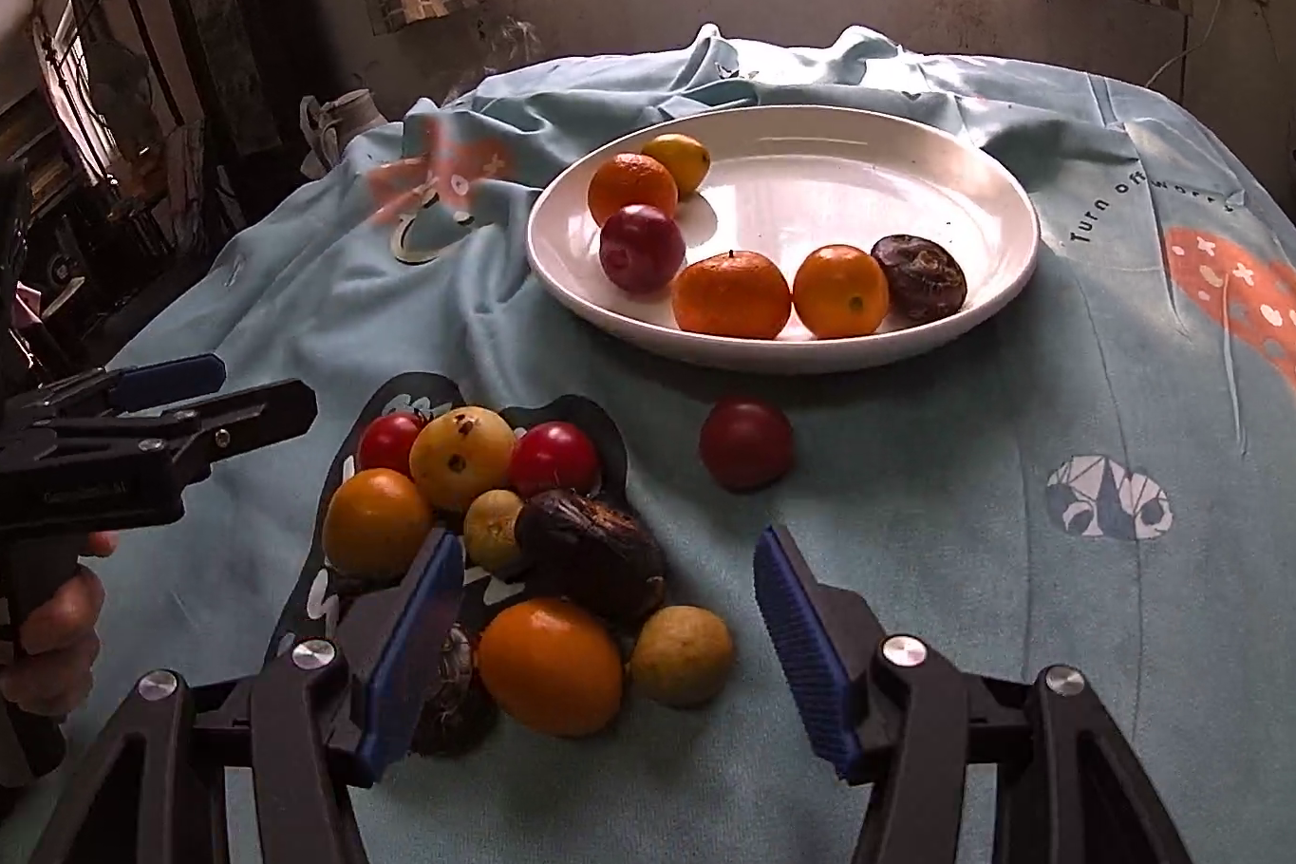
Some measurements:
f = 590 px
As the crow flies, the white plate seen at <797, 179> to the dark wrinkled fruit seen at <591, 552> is 27cm.
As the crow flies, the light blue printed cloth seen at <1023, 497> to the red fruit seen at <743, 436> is 10cm.
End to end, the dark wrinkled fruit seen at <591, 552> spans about 4cm.
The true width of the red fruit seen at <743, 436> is 3cm.
